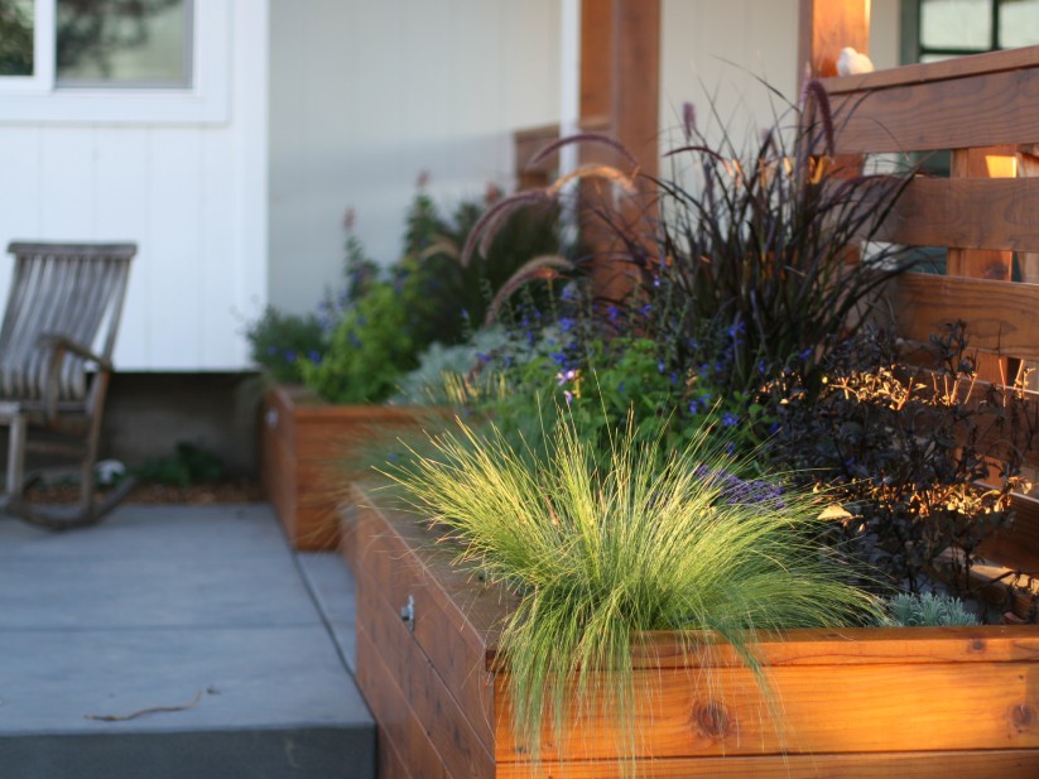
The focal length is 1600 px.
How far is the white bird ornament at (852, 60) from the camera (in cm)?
350.6
